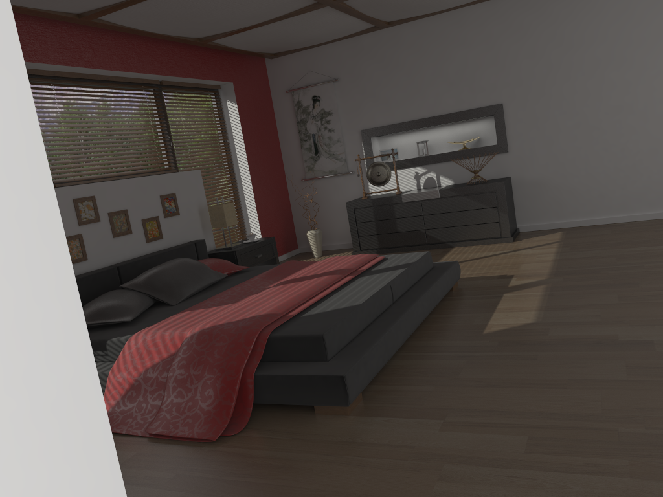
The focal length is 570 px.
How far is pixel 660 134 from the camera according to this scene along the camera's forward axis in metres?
5.45

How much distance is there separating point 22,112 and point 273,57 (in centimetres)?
683

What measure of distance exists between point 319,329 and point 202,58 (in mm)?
4179

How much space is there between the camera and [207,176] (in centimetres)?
608

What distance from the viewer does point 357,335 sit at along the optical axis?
289 centimetres

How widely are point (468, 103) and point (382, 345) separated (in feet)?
13.4

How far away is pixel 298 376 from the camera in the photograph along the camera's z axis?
2462mm

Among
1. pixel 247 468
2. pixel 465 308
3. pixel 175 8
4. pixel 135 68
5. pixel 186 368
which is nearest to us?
pixel 247 468

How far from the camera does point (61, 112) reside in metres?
4.48

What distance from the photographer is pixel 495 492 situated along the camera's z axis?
1.73 meters

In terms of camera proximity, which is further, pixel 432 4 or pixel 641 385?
pixel 432 4

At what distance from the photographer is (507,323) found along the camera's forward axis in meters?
3.26

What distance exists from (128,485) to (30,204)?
2245mm

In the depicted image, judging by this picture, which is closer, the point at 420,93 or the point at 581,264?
the point at 581,264

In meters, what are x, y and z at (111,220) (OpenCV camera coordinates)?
(-1.71, -0.21, 4.48)

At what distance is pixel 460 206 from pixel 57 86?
378 cm

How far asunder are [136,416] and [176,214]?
273 cm

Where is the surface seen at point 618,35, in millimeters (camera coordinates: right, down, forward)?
(2715, -2011, 5429)

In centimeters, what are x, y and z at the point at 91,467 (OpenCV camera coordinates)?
(-9, 8, 21)

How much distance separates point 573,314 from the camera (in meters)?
3.23

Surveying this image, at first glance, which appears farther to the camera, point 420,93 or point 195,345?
point 420,93

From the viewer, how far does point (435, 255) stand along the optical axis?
18.5 ft

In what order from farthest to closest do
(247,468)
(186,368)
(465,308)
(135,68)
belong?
(135,68)
(465,308)
(186,368)
(247,468)
